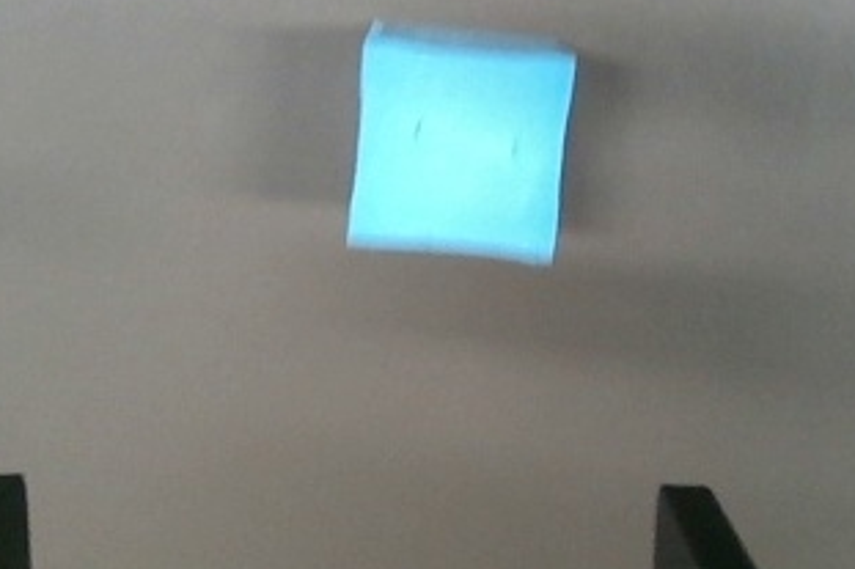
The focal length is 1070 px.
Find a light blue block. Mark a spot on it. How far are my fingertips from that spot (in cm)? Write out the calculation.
Where the fingertips would meet: at (343, 546), depth ≈ 16.4 cm
Light blue block: at (460, 147), depth ≈ 30.7 cm
Forward = object depth - fingertip depth = 30.7 - 16.4 = 14.3 cm
Right of the fingertips ≈ 2.5 cm
Down from the fingertips ≈ -6.1 cm
Total distance = √(forward² + right² + down²) = √(14.3² + 2.5² + (-6.1)²) = 15.7 cm
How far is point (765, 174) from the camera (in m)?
0.36
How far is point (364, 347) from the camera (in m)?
0.38
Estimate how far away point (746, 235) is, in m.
0.37
